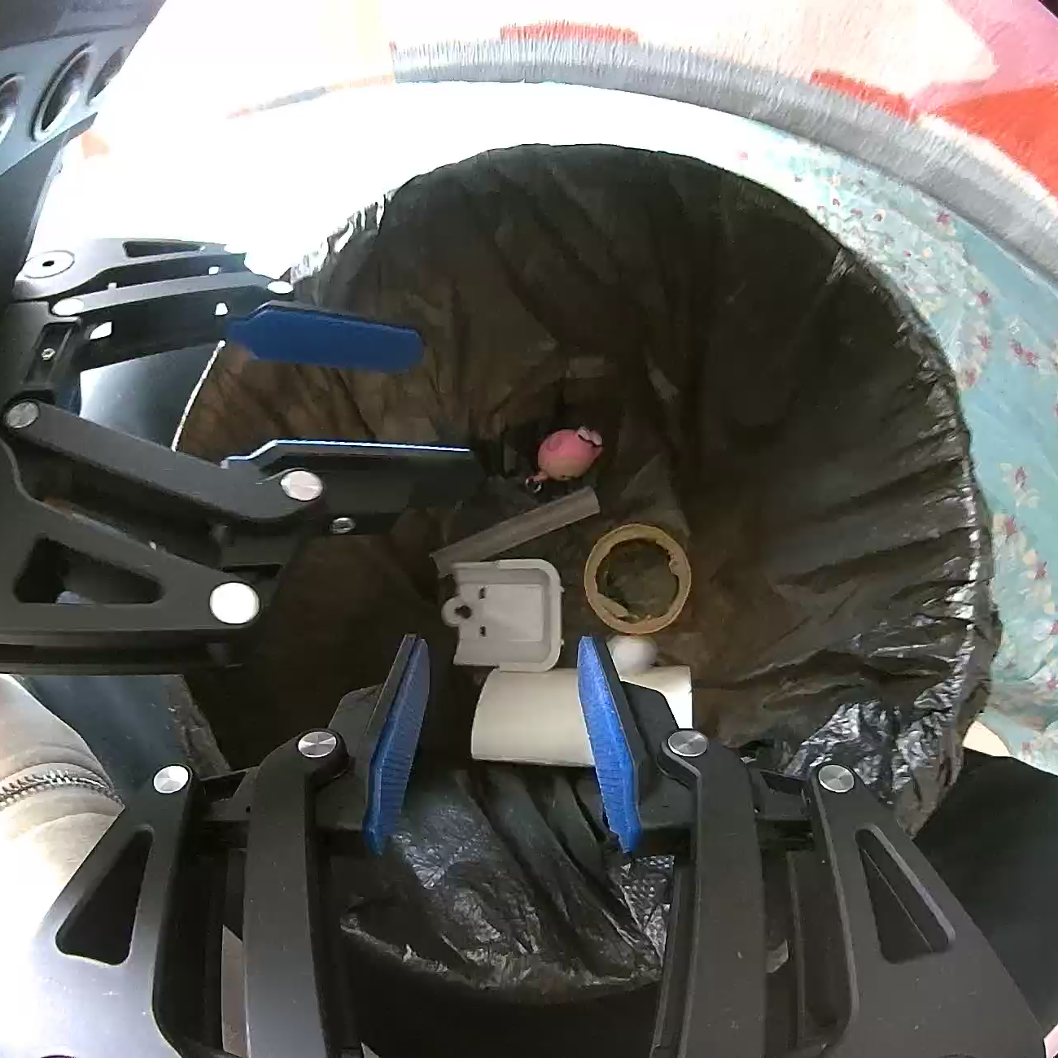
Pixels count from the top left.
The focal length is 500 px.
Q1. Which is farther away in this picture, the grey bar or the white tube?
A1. grey bar

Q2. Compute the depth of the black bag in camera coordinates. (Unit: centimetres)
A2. 9.3

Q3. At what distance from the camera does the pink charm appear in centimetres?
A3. 26.0

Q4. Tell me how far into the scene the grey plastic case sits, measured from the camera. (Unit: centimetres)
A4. 25.6

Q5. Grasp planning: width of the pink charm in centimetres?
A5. 3.5

